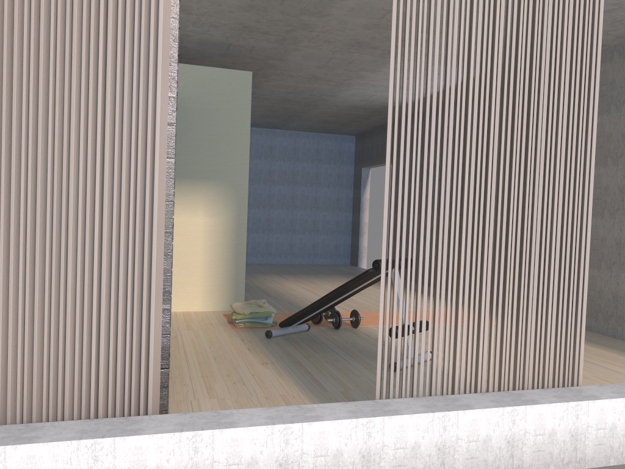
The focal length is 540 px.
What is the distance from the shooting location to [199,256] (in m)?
5.59

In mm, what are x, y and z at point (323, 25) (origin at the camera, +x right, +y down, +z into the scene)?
(97, -1899, 4931)

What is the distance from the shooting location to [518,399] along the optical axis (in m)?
2.40

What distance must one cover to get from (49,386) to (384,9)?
3.81m

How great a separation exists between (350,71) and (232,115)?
1.69 m

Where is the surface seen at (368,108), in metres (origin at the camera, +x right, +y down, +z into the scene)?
(0.90, -2.00, 8.59)

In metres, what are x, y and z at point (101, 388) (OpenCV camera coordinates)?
(-0.79, 0.57, 2.02)

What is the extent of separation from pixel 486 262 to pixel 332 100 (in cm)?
604

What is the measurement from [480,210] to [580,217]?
0.59m

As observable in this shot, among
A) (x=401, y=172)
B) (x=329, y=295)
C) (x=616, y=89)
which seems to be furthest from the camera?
(x=616, y=89)

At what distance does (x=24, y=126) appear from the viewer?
190 cm

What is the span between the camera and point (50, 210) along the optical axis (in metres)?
1.95

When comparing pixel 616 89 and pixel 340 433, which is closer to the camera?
pixel 340 433

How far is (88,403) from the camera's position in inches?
80.0

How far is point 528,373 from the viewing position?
2.60 m

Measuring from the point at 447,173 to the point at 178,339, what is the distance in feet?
9.25

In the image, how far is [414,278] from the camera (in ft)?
7.80

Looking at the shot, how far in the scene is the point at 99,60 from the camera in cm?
197

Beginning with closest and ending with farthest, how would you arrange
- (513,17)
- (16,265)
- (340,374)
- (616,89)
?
1. (16,265)
2. (513,17)
3. (340,374)
4. (616,89)

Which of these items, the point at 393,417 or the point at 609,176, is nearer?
the point at 393,417

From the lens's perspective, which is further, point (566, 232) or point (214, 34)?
point (214, 34)

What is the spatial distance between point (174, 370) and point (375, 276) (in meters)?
1.57

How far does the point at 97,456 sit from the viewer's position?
1.83 metres
